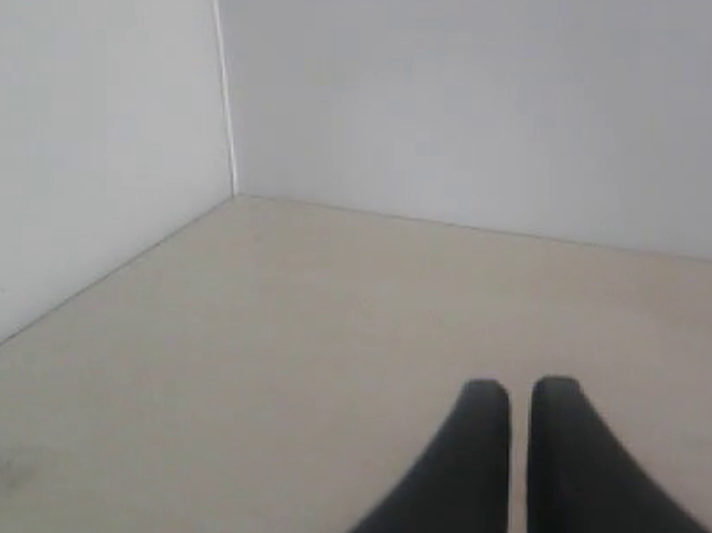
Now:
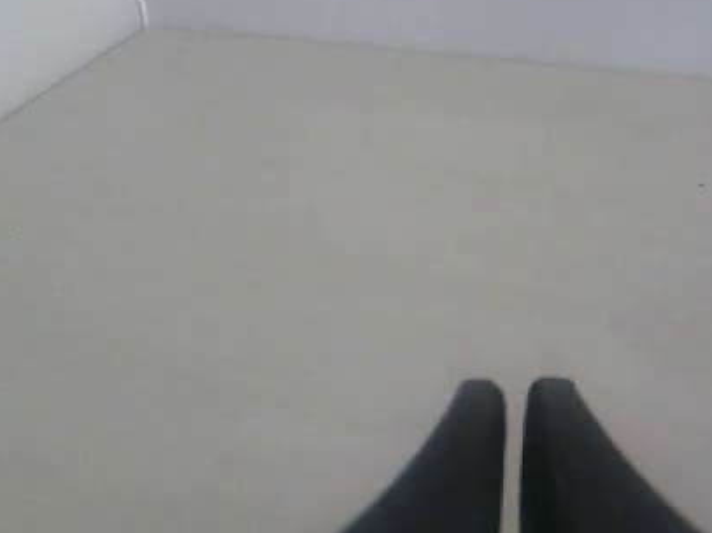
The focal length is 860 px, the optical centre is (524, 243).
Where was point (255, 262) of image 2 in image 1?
[313, 444]
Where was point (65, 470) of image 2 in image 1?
out of view
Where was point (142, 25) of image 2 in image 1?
[232, 194]
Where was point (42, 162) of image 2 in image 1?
[122, 323]
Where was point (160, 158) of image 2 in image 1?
[232, 327]
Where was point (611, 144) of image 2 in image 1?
[667, 343]
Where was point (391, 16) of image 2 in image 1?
[461, 199]
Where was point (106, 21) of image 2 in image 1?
[197, 188]
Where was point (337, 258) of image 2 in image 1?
[393, 446]
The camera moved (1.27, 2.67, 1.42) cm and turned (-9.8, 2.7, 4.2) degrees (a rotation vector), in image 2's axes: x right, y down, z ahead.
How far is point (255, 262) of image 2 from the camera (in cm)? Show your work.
Match in image 1: (313, 444)
Lens distortion: small
Without the rotation = (313, 444) rotated by (9.8, -2.7, -4.2) degrees = (285, 311)
Shift in y = 311 − 262 = 49 px
Pixels from centre = 311 − 243 = 68 px
Depth = (focal length × move down − pixels from centre × move ahead) ÷ shift = (860 × 2.67 − 68 × 1.42) ÷ 49 = (2296.2 − 96.56) ÷ 49 = 2199.64 ÷ 49 = 44.9 cm
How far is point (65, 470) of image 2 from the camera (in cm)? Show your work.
Match in image 1: out of view, so can't triangulate
Estimated depth ≈ 33.9 cm
